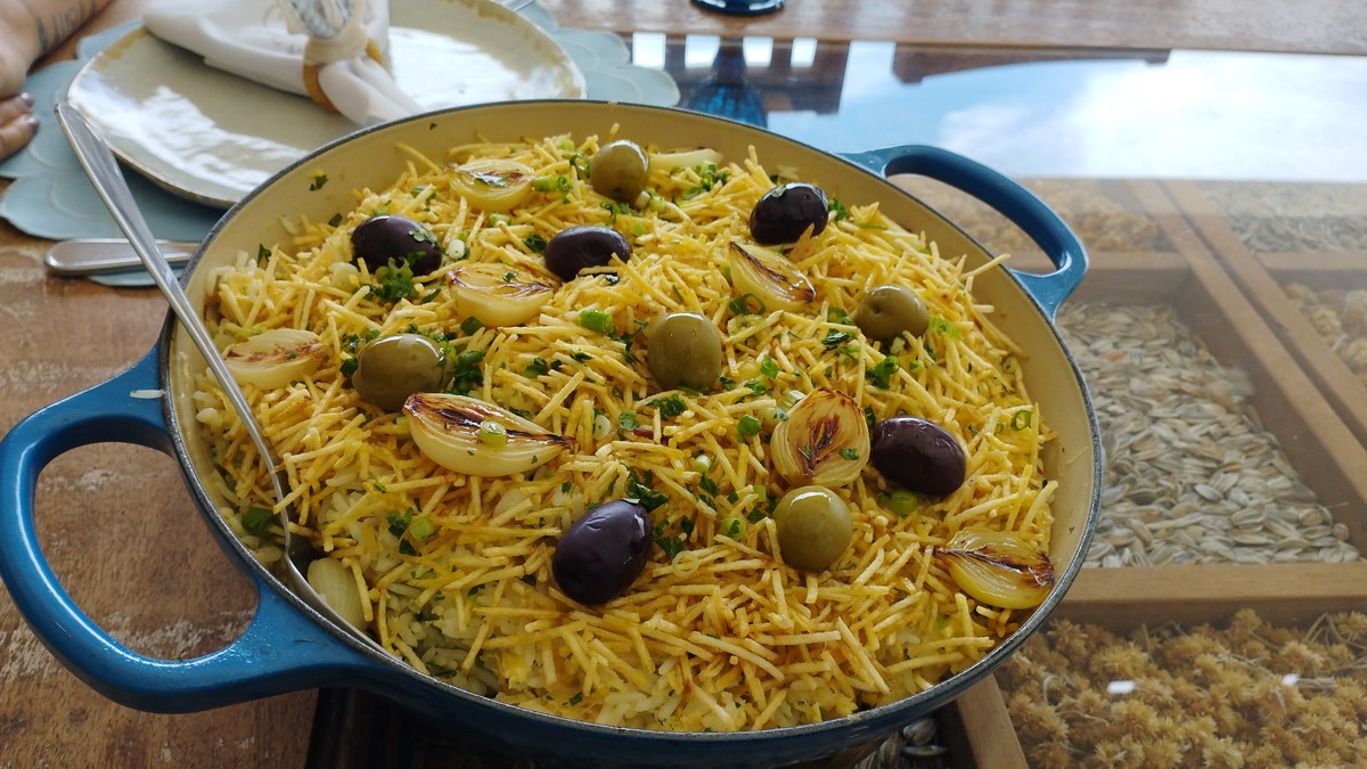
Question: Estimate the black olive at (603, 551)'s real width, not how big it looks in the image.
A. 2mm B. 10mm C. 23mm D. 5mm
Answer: C

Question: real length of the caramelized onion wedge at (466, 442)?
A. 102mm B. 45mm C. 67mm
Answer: B

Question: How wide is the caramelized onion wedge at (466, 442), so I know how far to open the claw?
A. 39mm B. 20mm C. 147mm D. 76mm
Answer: B

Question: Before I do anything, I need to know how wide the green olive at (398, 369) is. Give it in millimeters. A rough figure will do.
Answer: 21mm

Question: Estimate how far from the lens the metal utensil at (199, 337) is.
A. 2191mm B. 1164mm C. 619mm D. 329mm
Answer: D

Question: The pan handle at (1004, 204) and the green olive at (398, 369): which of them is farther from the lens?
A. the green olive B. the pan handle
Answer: B

